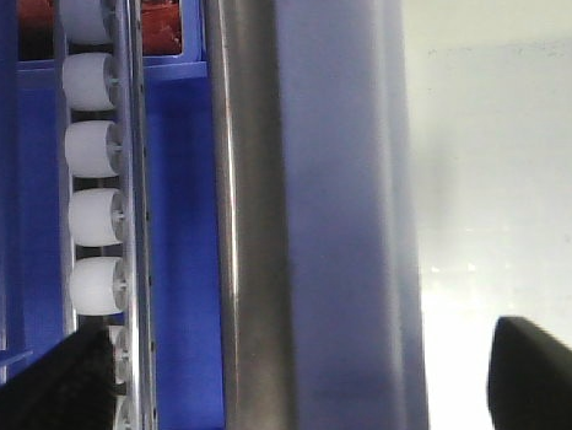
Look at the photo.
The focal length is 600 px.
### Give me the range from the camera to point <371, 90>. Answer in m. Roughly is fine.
Close to 0.09m.

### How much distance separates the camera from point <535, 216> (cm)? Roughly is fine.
Close to 29cm.

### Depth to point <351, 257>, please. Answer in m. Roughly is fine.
Around 0.09m.

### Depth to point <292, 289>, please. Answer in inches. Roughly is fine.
I'd say 4in.

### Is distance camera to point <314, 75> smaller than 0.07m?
no

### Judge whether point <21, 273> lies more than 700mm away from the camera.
no

